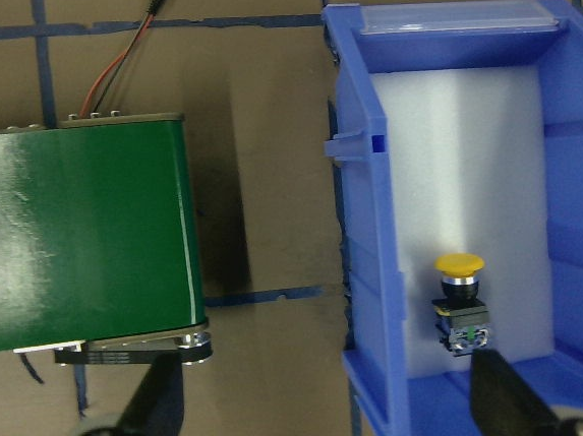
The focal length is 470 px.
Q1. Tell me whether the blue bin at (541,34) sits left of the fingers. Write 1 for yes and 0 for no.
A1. 0

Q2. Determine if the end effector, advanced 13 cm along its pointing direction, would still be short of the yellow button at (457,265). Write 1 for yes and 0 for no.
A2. 1

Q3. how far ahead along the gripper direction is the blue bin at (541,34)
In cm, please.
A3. Around 23.2 cm to go.

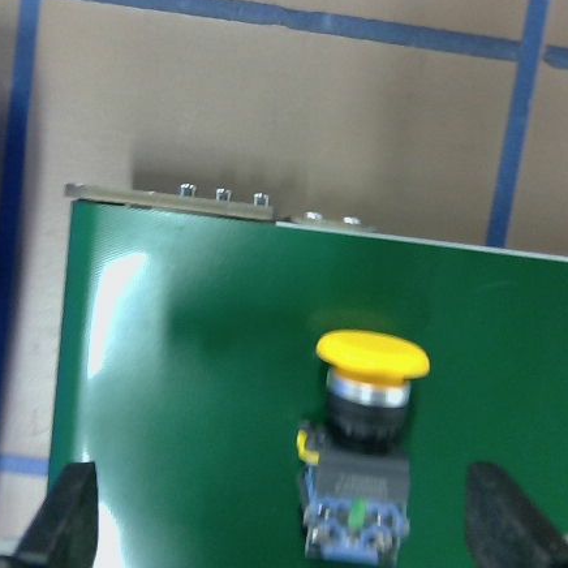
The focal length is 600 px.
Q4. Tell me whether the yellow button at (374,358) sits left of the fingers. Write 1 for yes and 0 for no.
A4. 0

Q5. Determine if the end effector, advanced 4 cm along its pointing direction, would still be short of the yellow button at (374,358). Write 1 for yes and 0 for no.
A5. 1

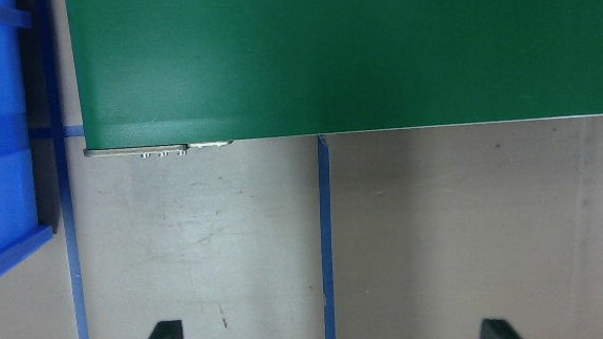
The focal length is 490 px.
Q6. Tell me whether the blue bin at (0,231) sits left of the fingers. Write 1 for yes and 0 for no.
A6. 1

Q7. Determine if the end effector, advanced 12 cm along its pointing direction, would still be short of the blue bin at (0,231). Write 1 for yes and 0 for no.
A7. 1

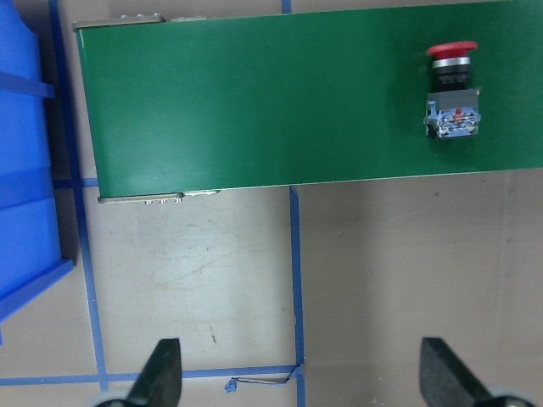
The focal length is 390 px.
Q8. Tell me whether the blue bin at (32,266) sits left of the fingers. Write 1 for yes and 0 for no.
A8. 1

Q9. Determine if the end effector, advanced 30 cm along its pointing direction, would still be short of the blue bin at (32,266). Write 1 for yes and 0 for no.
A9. 0

